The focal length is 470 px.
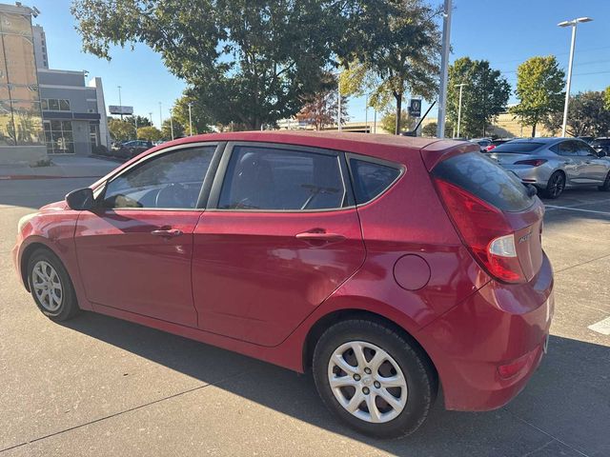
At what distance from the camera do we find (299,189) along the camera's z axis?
2826 mm

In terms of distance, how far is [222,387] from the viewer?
10.4 ft

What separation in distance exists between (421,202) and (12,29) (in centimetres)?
2815

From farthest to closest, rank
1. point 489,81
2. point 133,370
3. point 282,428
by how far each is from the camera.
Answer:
point 489,81, point 133,370, point 282,428

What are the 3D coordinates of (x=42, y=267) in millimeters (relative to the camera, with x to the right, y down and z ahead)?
(-2309, 339, 4094)

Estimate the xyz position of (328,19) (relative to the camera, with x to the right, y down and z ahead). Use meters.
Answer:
(0.78, -6.97, 15.52)

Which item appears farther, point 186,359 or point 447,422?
point 186,359

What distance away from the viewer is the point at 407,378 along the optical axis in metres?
2.43

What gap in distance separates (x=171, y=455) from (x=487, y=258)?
1.95 meters

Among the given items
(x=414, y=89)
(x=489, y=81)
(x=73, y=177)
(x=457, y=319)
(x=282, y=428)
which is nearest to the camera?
(x=457, y=319)

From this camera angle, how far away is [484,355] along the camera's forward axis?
2305 mm

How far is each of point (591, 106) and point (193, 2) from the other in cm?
5670

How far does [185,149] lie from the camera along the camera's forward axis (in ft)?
11.0

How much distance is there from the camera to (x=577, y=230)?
7930 mm

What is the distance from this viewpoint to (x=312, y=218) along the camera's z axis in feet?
8.72

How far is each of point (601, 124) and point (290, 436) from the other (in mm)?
66155

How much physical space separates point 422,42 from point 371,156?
18.0 metres

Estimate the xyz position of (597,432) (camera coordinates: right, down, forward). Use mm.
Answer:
(1675, 1172, 2670)

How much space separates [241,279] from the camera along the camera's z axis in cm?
288

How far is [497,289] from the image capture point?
2.31 m

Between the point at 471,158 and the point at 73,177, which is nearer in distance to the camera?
the point at 471,158

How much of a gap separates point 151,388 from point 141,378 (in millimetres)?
173

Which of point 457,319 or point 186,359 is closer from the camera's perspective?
point 457,319
